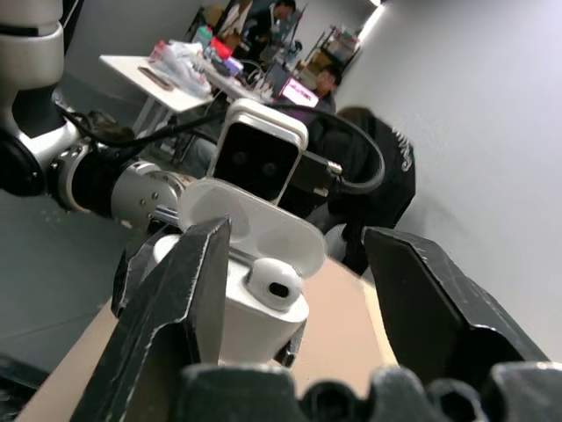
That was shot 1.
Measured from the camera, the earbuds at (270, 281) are 0.14 metres away.
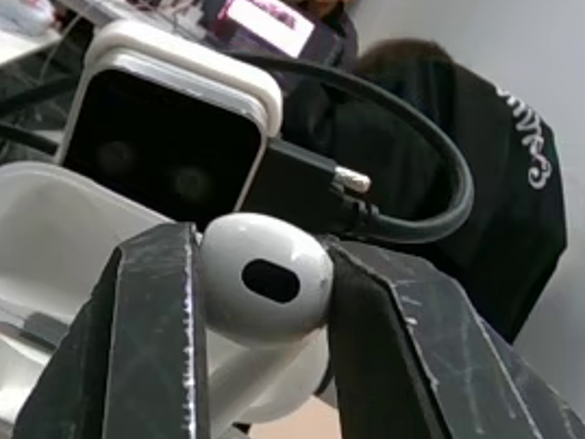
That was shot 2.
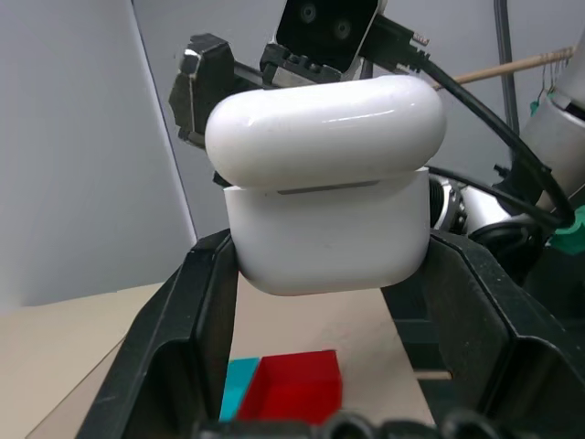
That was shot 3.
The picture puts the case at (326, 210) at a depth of 0.08 metres.
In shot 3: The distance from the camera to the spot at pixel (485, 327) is 0.06 metres.
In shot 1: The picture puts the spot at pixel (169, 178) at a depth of 0.28 metres.
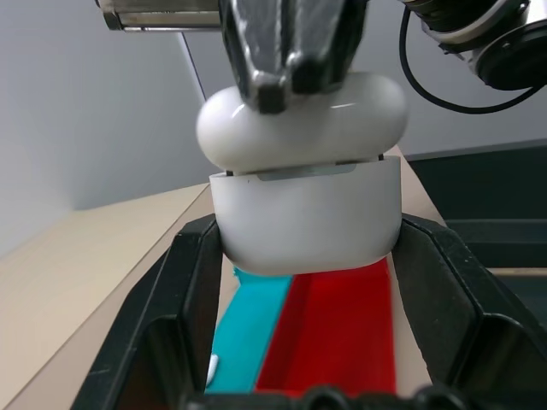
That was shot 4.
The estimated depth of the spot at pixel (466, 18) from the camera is 0.22 metres.
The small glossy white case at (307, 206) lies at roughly 0.08 metres from the camera.
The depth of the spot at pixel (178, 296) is 0.06 metres.
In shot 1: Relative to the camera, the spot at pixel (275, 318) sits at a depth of 0.14 metres.
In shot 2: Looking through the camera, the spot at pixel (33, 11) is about 1.69 metres away.
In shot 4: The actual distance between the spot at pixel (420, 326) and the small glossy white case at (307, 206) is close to 0.04 metres.
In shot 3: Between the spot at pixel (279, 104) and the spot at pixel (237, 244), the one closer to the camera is the spot at pixel (279, 104).
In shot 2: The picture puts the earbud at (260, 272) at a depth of 0.10 metres.
